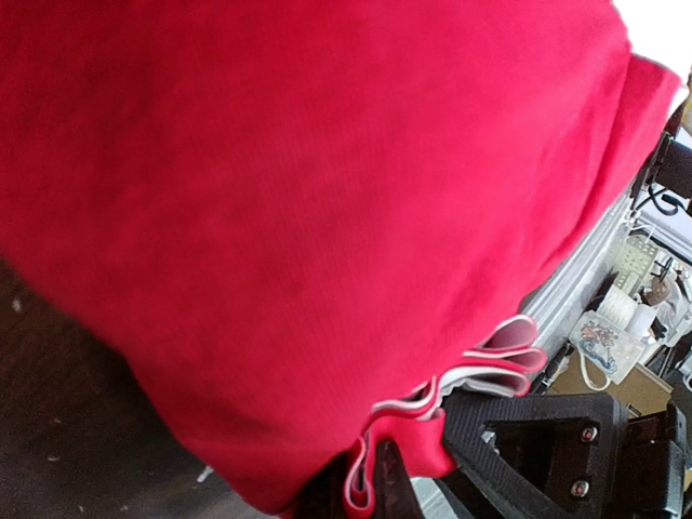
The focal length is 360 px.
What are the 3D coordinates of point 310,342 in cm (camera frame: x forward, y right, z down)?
(5.2, -0.7, 1.1)

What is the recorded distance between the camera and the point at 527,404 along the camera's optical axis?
0.111m

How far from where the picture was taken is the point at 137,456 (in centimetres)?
4.9

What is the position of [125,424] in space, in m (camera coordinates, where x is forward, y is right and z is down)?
(0.044, -0.035, 0.024)

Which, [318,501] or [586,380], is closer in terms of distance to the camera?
[318,501]

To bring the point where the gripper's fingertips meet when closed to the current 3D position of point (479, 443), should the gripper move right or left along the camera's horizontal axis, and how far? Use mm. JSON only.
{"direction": "right", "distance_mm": 37}

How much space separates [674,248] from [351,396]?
832 millimetres

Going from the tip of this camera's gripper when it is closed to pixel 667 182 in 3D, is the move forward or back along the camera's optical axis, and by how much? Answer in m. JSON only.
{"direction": "forward", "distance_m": 0.230}

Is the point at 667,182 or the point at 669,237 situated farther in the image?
the point at 669,237

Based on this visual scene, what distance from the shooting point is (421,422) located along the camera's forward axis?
0.290ft

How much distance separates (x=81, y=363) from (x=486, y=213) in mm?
69

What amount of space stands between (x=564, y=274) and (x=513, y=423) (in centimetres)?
15.1

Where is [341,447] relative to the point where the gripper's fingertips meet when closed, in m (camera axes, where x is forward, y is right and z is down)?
(-0.027, -0.004, -0.017)

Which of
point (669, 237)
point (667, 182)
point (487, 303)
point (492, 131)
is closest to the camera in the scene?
point (492, 131)

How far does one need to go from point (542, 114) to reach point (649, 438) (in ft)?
0.423

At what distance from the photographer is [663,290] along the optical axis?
0.668 meters

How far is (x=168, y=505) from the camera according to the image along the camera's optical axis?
62 millimetres

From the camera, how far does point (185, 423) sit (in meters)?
0.047

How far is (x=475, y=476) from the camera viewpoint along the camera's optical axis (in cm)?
9.7

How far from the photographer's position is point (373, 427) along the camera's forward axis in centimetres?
8.2

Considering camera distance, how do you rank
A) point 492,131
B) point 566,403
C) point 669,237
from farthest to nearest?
point 669,237, point 566,403, point 492,131

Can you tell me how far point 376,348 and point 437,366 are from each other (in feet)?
0.088

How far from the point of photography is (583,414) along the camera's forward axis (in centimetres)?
11.0

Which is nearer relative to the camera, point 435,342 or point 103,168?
point 103,168

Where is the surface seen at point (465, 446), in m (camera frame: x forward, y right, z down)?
(0.098, 0.033, 0.053)

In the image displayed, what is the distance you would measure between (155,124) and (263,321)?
28 mm

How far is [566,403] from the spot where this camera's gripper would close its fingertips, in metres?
0.079
